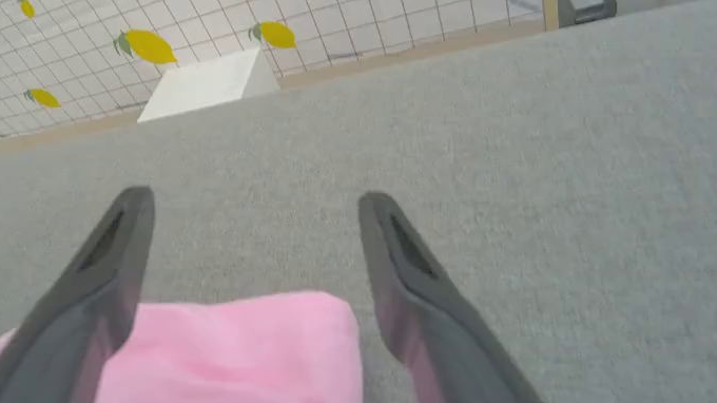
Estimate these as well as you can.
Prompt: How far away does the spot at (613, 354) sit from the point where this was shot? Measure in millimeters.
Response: Roughly 205 millimeters

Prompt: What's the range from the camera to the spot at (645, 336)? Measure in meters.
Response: Roughly 0.207 meters

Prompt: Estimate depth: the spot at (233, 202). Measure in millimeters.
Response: Roughly 314 millimeters

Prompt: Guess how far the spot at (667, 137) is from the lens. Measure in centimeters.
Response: Roughly 26.5 centimeters

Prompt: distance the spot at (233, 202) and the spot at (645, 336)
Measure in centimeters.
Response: Roughly 20.7 centimeters

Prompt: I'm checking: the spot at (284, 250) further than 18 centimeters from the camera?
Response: Yes

